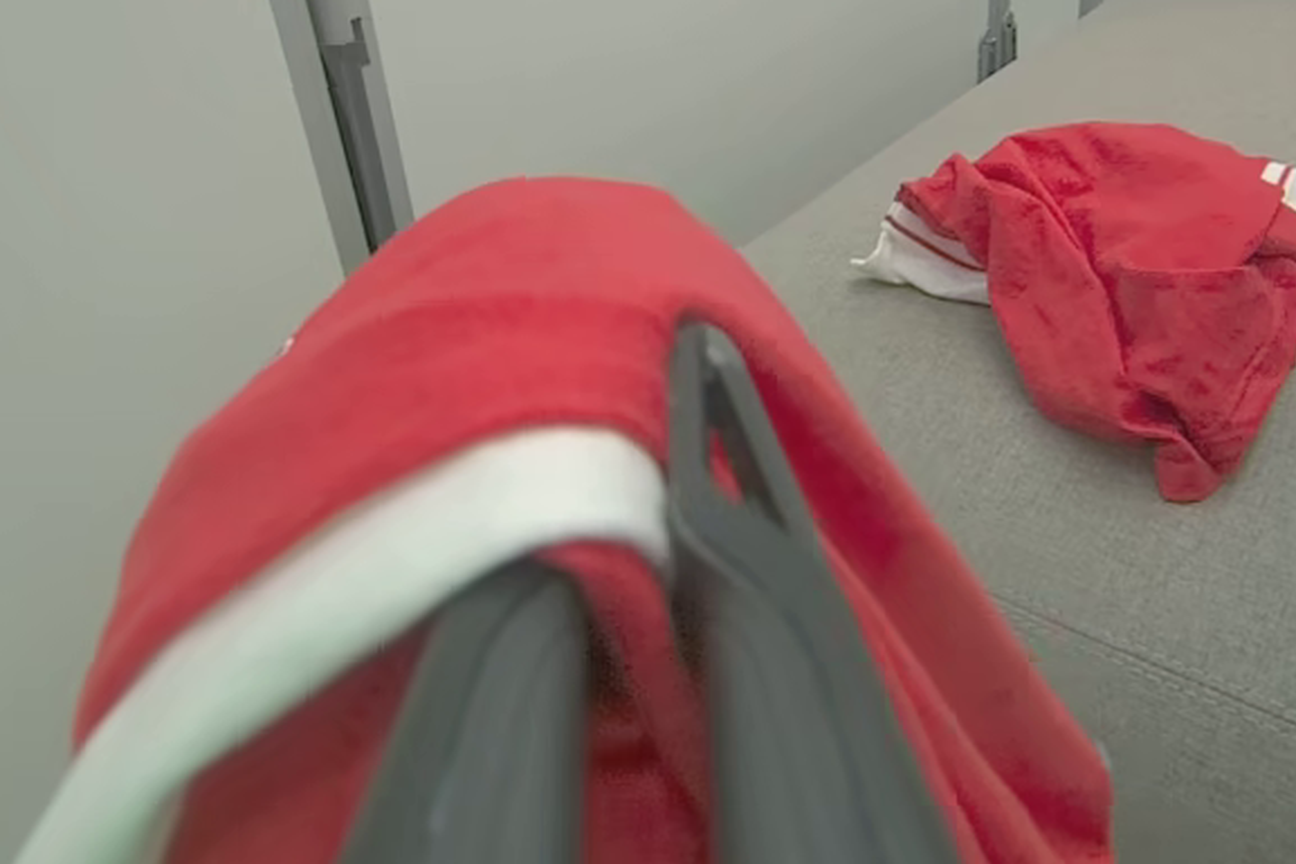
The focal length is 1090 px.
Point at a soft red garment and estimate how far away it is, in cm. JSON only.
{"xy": [1133, 234], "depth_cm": 48.9}
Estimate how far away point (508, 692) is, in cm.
6.3
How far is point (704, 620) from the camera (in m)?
0.072
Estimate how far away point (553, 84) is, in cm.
92.0
